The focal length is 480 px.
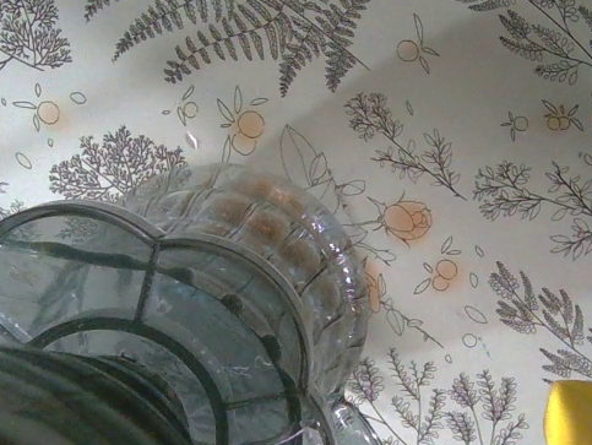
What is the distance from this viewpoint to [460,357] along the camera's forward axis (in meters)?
0.20

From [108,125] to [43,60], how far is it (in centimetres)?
3.5

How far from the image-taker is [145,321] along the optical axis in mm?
100

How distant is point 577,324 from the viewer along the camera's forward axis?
18.8 centimetres

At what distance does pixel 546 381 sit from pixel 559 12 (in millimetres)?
149

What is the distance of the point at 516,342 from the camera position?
19.2 cm

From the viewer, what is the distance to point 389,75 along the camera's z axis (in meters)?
0.18

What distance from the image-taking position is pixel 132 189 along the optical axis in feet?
0.66

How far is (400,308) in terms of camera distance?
19.5cm

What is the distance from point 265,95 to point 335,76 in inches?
1.11

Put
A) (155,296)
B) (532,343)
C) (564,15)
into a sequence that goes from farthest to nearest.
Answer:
(532,343) → (564,15) → (155,296)

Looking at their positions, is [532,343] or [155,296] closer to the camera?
[155,296]

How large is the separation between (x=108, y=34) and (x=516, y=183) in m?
0.17

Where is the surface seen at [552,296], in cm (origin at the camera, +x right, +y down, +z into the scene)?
(10.5, 3.0, 18.8)

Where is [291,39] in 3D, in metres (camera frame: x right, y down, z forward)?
(-0.002, -0.070, 0.184)

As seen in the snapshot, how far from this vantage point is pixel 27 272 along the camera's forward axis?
10.1 centimetres

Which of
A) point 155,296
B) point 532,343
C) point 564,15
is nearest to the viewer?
point 155,296

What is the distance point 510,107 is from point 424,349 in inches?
4.10

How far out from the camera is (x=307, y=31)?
0.601 feet

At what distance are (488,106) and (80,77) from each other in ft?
0.53

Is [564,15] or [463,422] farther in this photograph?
[463,422]

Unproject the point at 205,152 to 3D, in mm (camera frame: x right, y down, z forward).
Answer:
(-36, -28, 195)

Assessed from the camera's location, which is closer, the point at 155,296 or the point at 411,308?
the point at 155,296
